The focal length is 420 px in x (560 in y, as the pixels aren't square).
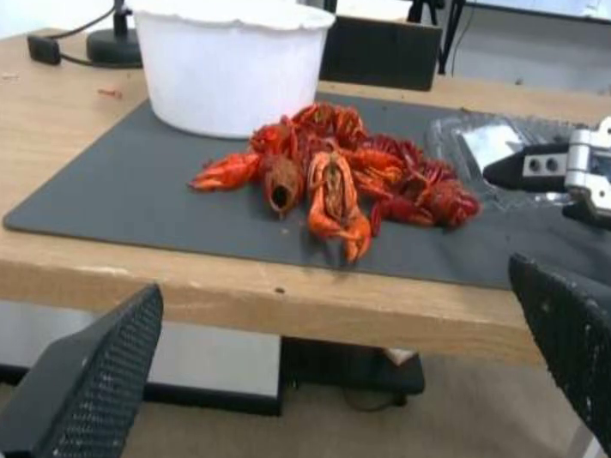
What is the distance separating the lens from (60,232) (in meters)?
0.27

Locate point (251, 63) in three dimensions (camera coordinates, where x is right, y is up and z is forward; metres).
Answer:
(-0.051, 0.117, 0.395)

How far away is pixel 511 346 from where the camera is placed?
0.820ft

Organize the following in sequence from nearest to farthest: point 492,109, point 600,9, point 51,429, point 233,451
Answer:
point 51,429 → point 492,109 → point 233,451 → point 600,9

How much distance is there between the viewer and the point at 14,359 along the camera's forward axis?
1.19 m

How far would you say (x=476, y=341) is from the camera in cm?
25.0

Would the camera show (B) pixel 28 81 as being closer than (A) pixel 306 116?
No

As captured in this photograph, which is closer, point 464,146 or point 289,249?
point 289,249

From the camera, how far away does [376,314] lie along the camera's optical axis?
0.814ft

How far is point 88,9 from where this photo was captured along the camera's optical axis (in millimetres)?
812

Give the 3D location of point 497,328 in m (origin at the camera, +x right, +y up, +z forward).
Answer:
(0.114, -0.045, 0.247)

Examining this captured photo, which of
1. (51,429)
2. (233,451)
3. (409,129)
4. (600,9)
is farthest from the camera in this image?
(600,9)

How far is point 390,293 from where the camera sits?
0.850ft

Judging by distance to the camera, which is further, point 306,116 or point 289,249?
point 306,116

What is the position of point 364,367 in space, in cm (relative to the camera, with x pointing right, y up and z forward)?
(17.8, -31.6, 125.8)

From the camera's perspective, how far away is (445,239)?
0.31m

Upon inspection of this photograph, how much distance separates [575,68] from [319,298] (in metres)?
3.38

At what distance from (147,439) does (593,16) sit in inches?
114.53

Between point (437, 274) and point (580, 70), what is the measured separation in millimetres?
3331

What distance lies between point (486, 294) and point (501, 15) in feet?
9.86

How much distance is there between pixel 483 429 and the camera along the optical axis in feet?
4.00

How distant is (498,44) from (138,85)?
288.1 cm

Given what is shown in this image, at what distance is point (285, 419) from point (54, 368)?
3.805 ft
